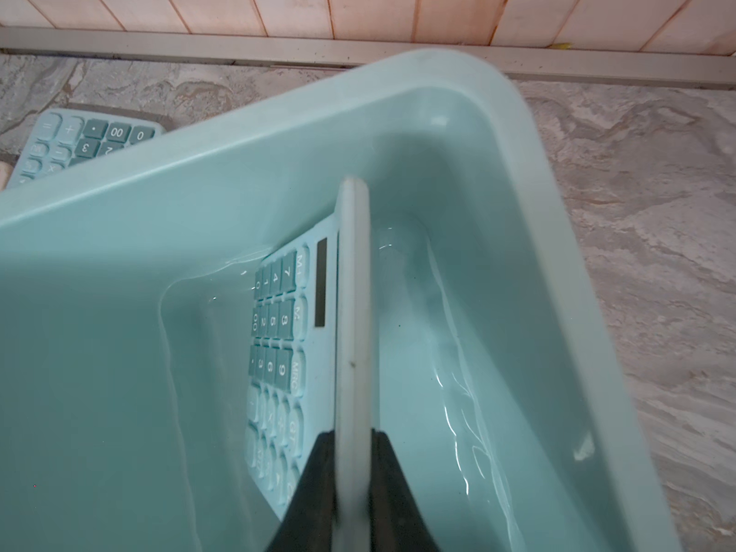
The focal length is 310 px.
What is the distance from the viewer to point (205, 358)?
214 millimetres

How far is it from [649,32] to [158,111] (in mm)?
391

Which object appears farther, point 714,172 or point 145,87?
point 145,87

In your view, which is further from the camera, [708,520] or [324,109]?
[708,520]

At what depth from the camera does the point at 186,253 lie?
156 millimetres

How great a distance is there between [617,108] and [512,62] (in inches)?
3.34

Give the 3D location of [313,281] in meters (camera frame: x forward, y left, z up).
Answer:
(0.109, 0.020, -0.002)

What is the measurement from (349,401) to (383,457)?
0.016 meters

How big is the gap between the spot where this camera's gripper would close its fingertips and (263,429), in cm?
7.9

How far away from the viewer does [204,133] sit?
3.91 inches

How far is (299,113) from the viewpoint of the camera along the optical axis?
0.316 ft

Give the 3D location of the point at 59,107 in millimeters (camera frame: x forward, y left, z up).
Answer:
(268, 283, 144)

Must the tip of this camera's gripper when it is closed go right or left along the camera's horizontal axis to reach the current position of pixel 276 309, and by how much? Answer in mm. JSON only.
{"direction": "left", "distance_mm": 43}

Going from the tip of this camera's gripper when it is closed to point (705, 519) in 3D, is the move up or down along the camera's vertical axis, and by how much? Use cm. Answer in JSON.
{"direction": "down", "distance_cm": 9.4}

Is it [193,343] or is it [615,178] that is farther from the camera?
[615,178]

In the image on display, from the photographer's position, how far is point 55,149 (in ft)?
0.788

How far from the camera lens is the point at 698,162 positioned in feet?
0.760

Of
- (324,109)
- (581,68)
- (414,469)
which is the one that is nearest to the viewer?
(324,109)

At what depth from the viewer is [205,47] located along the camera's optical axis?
0.276 metres

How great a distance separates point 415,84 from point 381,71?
11mm

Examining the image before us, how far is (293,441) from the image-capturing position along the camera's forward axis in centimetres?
11.2

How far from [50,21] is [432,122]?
424 mm

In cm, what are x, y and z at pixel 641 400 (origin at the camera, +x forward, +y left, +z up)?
(21.6, -18.2, -7.8)

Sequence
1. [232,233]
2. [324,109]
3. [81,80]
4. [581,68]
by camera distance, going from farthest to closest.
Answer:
[81,80], [581,68], [232,233], [324,109]

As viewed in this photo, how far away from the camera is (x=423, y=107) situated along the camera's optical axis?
0.334ft

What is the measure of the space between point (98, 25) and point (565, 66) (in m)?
0.426

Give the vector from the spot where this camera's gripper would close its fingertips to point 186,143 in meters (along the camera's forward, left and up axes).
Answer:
(0.003, 0.056, 0.090)
